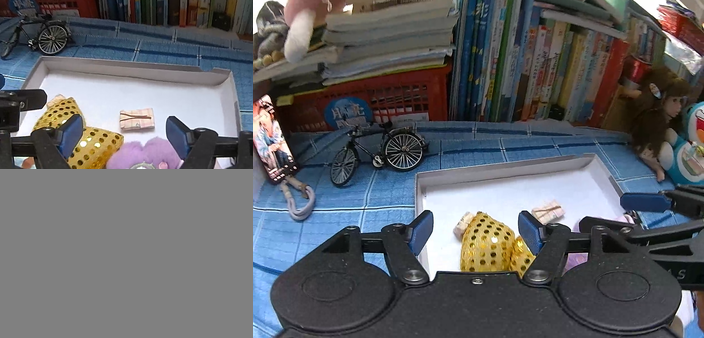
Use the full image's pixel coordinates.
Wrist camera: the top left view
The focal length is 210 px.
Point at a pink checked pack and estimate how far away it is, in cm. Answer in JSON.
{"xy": [137, 119], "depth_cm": 25.9}
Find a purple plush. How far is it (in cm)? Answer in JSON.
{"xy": [143, 156], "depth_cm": 19.7}
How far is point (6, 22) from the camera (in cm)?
45.6
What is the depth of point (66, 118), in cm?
24.3
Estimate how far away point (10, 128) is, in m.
0.112
